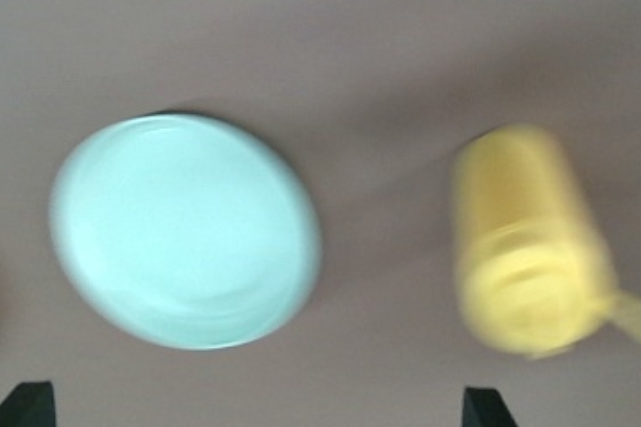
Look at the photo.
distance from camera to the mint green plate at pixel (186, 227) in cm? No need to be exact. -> 54 centimeters.
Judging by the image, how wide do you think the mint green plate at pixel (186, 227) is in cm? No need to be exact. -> 21 centimeters.
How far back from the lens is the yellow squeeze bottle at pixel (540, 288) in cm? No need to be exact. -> 33 centimeters.
